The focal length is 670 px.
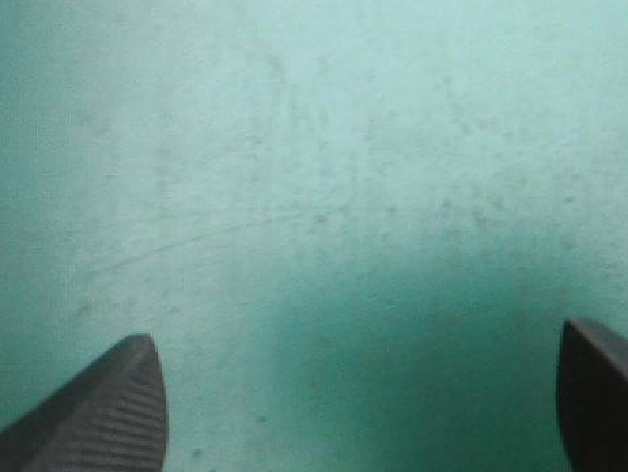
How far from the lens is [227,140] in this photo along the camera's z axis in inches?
12.44

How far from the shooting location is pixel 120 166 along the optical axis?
29.8 cm

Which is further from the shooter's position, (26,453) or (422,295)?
(422,295)

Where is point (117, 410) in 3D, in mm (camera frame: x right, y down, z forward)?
(-28, 25, 102)

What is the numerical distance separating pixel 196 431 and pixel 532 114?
233 millimetres

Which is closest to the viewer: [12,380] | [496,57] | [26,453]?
[26,453]

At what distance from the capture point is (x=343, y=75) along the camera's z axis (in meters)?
0.342

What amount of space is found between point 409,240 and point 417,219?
0.012 m

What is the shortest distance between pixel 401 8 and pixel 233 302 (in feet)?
0.594

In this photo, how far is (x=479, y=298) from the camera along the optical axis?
0.333 meters

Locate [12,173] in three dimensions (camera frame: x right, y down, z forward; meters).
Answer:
(-0.122, -0.026, 0.283)

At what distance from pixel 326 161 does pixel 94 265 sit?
0.117 m

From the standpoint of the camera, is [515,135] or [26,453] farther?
[515,135]

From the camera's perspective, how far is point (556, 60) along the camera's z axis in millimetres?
364

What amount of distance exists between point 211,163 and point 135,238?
4.8 cm

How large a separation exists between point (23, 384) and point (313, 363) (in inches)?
4.70

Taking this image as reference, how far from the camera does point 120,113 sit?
0.988 ft

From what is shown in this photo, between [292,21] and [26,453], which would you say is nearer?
[26,453]

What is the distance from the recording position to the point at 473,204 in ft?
1.129

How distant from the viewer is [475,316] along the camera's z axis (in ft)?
1.085

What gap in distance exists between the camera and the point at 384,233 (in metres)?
0.332

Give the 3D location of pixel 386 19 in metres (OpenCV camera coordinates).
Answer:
(0.039, -0.116, 0.354)

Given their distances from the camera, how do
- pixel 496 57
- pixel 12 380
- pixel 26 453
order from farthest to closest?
pixel 496 57 > pixel 12 380 > pixel 26 453
